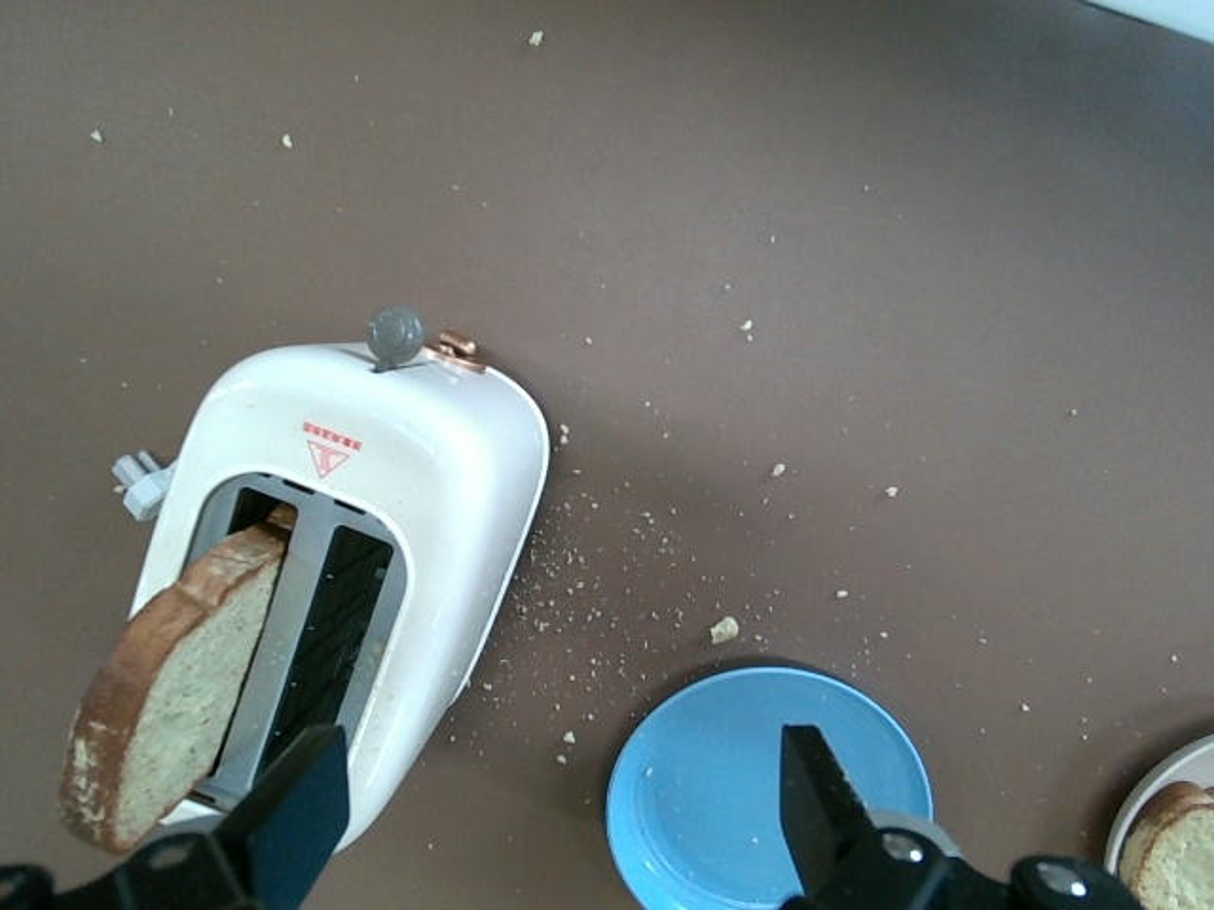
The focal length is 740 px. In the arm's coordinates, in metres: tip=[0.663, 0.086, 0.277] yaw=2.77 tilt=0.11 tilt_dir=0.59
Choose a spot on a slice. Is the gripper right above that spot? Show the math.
Slice: pixel (154, 715)
Spot straight below the gripper: (627, 482)
Offset right in the picture ≈ -0.148 m
Offset up in the picture ≈ -0.033 m
Picture right, in the arm's axes = (cos(yaw), sin(yaw)) = (cos(2.77), sin(2.77)) = (-0.932, 0.363)
Picture up, in the arm's axes = (-sin(yaw), cos(yaw)) = (-0.363, -0.932)
Move = offset right * picture right + offset up * picture up = -0.148 * (-0.932, 0.363) + (-0.033) * (-0.363, -0.932) = (0.150, -0.023) m
New position = tip + move = (0.663, 0.086) + (0.150, -0.023) = (0.813, 0.063) m
Length of the move = sqrt(0.150^2 + (-0.023)^2) = 0.152 m
Lined up (within 0.02 m)? 0.152 >= 0.02, so no
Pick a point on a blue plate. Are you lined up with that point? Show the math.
Blue plate: pixel (693, 797)
Spot straight below the gripper: (627, 482)
Offset right in the picture ≈ 0.040 m
Offset up in the picture ≈ -0.204 m
Picture right, in the arm's axes = (cos(yaw), sin(yaw)) = (cos(2.77), sin(2.77)) = (-0.932, 0.363)
Picture up, in the arm's axes = (-sin(yaw), cos(yaw)) = (-0.363, -0.932)
Move = offset right * picture right + offset up * picture up = 0.040 * (-0.932, 0.363) + (-0.204) * (-0.363, -0.932) = (0.037, 0.205) m
New position = tip + move = (0.663, 0.086) + (0.037, 0.205) = (0.700, 0.291) m
Length of the move = sqrt(0.037^2 + 0.205^2) = 0.208 m
Lined up (within 0.02 m)? 0.208 >= 0.02, so no
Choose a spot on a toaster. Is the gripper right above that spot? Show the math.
Toaster: pixel (406, 450)
Spot straight below the gripper: (627, 482)
Offset right in the picture ≈ -0.077 m
Offset up in the picture ≈ 0.046 m
Picture right, in the arm's axes = (cos(yaw), sin(yaw)) = (cos(2.77), sin(2.77)) = (-0.932, 0.363)
Picture up, in the arm's axes = (-sin(yaw), cos(yaw)) = (-0.363, -0.932)
Move = offset right * picture right + offset up * picture up = -0.077 * (-0.932, 0.363) + 0.046 * (-0.363, -0.932) = (0.055, -0.071) m
New position = tip + move = (0.663, 0.086) + (0.055, -0.071) = (0.718, 0.015) m
Length of the move = sqrt(0.055^2 + (-0.071)^2) = 0.090 m
Lined up (within 0.02 m)? 0.090 >= 0.02, so no
